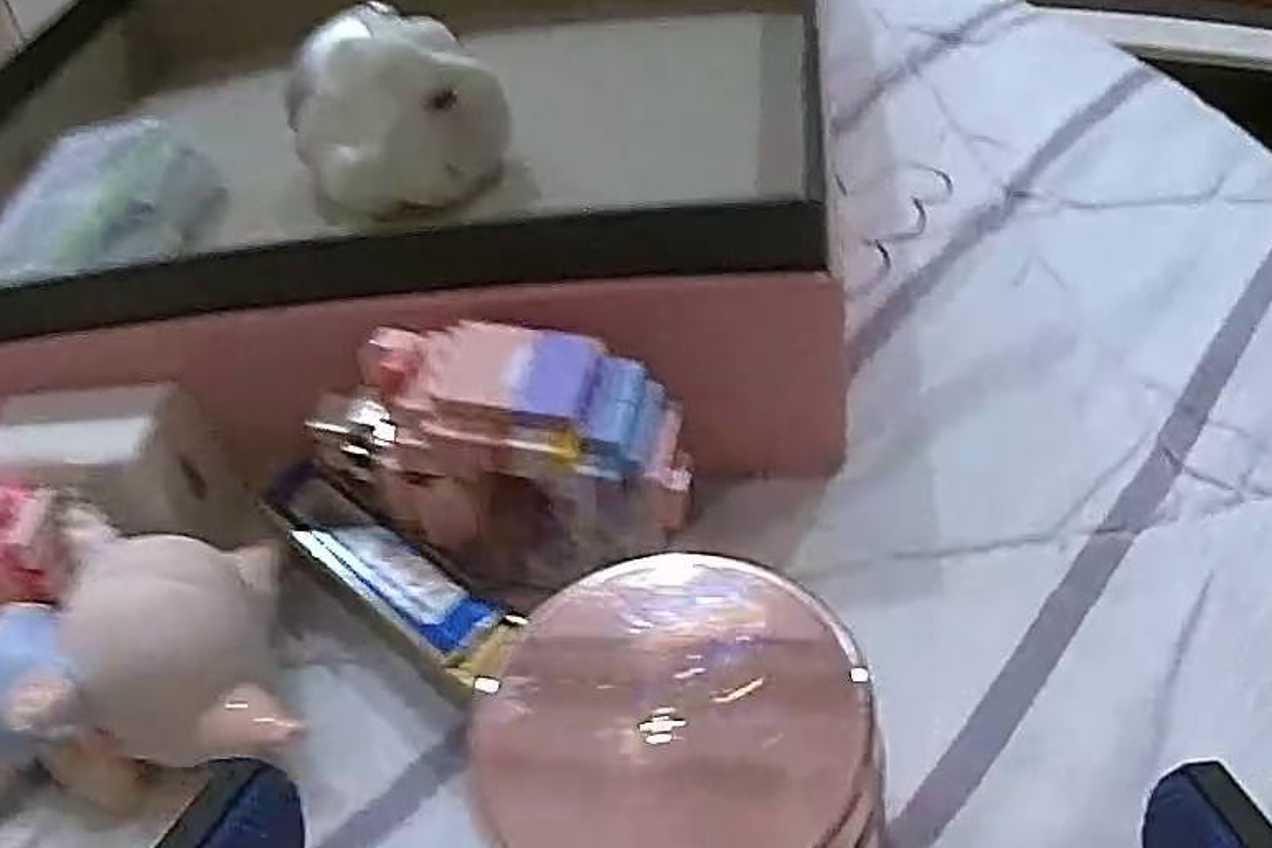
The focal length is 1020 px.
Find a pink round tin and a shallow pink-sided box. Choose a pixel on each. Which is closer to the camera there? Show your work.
Pink round tin: at (675, 743), depth ≈ 10.4 cm
Shallow pink-sided box: at (639, 5), depth ≈ 33.7 cm
Compare the depths: 10.4 < 33.7
Closer to the camera: pink round tin
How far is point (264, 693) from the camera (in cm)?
15.5
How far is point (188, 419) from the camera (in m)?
0.18
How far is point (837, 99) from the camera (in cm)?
28.1
